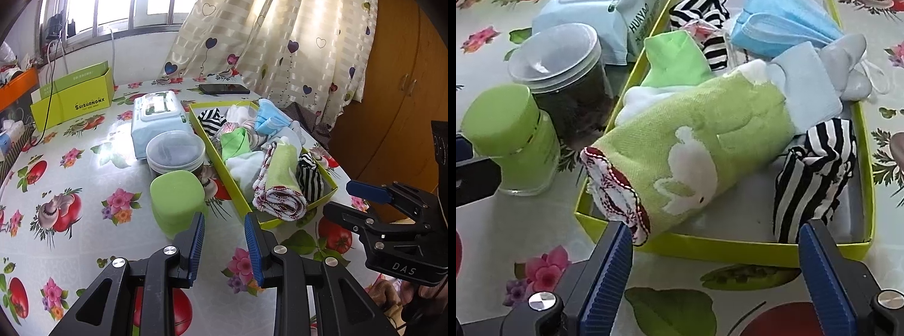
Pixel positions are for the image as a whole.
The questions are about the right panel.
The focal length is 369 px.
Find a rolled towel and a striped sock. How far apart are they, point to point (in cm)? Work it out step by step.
Rolled towel: at (696, 147), depth: about 17.5 cm
Striped sock: at (819, 174), depth: about 18.0 cm
Difference in the image plane: about 6.3 cm
Depth difference = 18.0 - 17.5 = 0.5 cm
Total distance = sqrt(difference in the image plane^2 + depth difference^2) = sqrt(6.3^2 + 0.5^2) = 6.3 cm
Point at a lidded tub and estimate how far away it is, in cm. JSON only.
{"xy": [565, 75], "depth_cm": 22.1}
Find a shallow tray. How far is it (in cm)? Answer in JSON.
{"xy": [867, 183], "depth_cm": 18.4}
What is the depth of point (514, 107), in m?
0.20
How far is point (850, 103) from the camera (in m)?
0.22
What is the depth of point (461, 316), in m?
0.16
